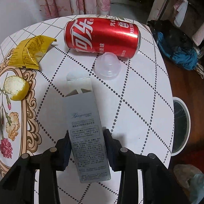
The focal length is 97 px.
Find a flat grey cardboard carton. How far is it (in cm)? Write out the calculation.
Location: (85, 129)
Opposite edges: (70, 141), (103, 134)
Apparent span = √((103 - 70)² + (141 - 134)²) = 34 px
Real span ≈ 3.4 cm
Distance = focal length · real span / apparent span = 97 · 3.4 / 34 = 9.7 cm
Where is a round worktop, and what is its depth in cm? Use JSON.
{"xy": [136, 94], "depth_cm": 13.4}
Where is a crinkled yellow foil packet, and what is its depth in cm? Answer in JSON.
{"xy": [29, 51], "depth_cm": 12.0}
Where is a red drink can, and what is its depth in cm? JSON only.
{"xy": [103, 36], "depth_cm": 10.5}
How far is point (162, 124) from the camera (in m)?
0.121
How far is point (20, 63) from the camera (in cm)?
13.0
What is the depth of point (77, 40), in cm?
11.5
